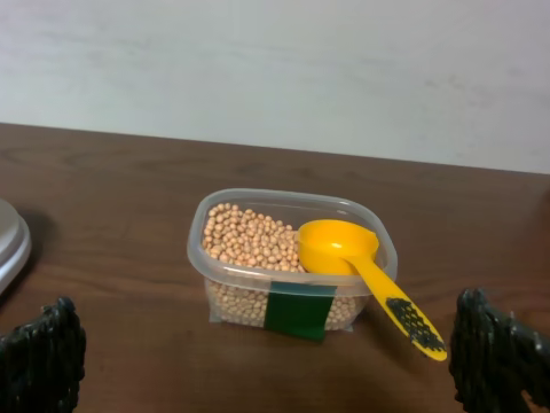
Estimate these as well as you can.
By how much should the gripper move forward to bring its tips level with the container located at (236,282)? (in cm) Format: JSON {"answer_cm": 13.7}
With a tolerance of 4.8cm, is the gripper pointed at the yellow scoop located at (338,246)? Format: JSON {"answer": false}
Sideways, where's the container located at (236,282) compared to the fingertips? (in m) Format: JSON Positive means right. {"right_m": -0.017}
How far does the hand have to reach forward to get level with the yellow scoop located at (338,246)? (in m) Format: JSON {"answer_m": 0.188}
